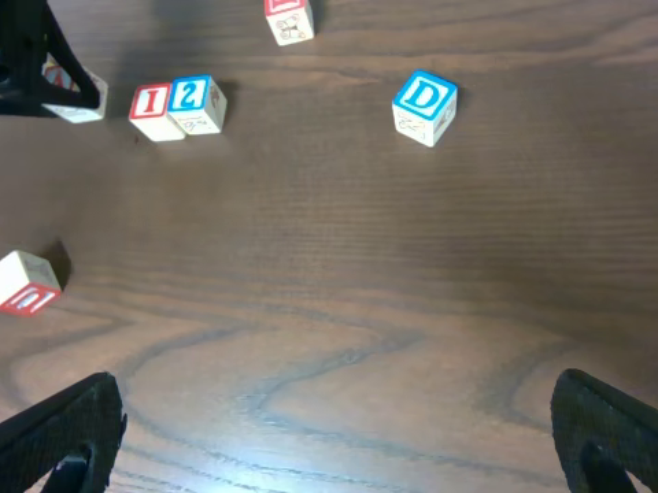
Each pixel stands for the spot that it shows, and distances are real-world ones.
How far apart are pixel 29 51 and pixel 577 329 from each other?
0.34m

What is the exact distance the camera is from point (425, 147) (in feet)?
0.97

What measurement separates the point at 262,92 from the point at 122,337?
8.01 inches

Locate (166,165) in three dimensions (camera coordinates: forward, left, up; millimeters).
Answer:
(337, 123, 62)

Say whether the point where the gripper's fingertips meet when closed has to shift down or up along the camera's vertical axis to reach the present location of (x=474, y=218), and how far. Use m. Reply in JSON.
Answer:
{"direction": "up", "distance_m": 0.052}

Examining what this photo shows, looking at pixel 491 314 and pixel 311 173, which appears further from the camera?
pixel 311 173

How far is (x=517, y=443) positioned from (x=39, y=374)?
30.7 cm

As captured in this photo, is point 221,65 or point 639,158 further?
point 221,65

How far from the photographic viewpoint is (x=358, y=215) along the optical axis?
290 millimetres

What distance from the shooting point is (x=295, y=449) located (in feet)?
0.83

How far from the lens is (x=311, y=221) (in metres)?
0.30

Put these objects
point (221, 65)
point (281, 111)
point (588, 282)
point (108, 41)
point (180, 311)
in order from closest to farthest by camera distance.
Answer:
point (588, 282)
point (180, 311)
point (281, 111)
point (221, 65)
point (108, 41)

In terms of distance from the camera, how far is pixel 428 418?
0.24m

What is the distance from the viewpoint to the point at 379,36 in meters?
0.33

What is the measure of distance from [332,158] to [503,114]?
0.12 metres

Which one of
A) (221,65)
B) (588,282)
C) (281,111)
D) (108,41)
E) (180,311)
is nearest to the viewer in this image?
(588,282)

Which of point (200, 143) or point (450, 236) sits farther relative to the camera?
point (200, 143)

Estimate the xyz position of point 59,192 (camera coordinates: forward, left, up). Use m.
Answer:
(0.351, 0.214, 0.043)

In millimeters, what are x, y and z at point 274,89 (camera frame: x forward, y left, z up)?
(337, 41, 119)

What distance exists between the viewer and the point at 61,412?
78mm

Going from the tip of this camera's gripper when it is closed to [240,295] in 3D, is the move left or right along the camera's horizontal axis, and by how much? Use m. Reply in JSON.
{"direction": "left", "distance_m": 0.058}

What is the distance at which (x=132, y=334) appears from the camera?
298mm

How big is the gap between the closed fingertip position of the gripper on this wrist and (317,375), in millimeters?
174

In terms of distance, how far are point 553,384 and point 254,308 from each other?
17.8 cm

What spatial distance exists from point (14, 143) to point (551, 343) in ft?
1.44

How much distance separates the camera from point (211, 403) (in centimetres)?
27.2

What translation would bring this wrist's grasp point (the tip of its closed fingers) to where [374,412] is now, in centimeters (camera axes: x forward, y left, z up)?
(15.5, -2.6, -5.9)
